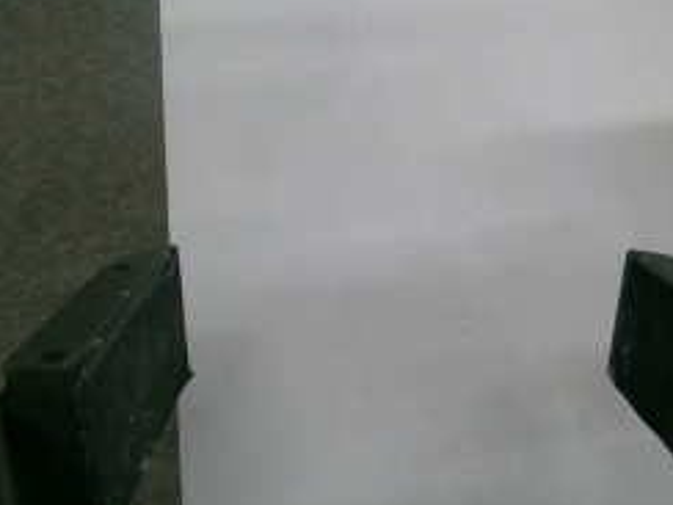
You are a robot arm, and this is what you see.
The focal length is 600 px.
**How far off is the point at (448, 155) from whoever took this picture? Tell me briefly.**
About 15.0 cm.

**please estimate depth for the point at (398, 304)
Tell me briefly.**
Somewhere near 13.4 cm.

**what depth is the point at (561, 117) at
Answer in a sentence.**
That's 15.5 cm.

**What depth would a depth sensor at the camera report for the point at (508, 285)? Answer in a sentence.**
It's roughly 13.6 cm from the lens.

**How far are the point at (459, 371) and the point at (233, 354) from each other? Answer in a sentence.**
It's about 4.9 cm.

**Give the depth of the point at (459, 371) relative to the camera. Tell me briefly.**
Roughly 12.8 cm.

